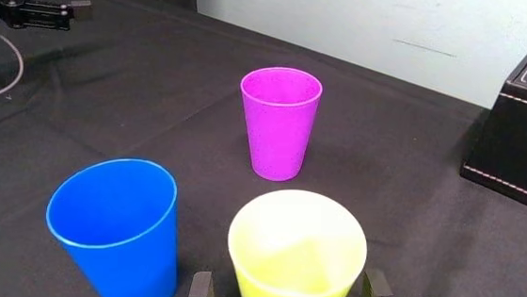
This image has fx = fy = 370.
the purple cup at (281,120) width (real) = 5.3 cm
farther object (the purple cup at (281,120) | the blue cup at (115,234)) = the purple cup
true distance the purple cup at (281,120) to the blue cup at (115,234) = 13.9 cm
the purple cup at (281,120) actual length = 9.7 cm
